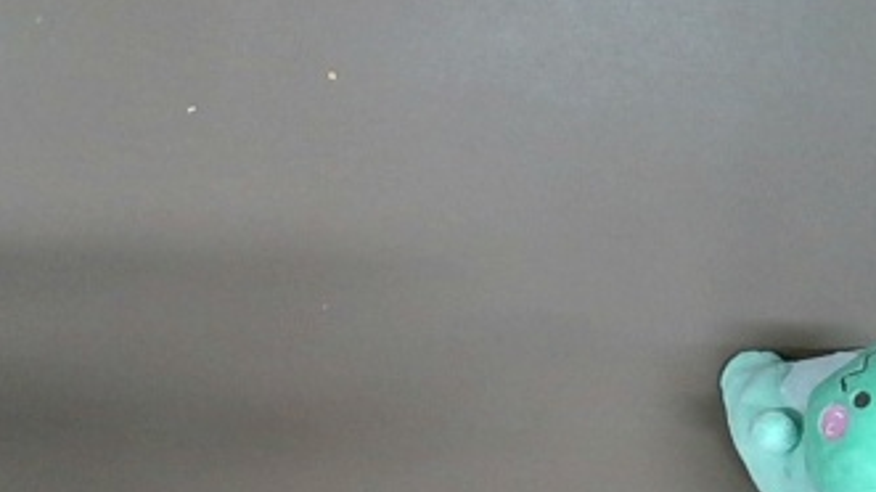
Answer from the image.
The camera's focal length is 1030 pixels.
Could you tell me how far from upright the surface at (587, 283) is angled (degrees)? 90 degrees
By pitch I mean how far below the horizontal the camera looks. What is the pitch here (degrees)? 82 degrees
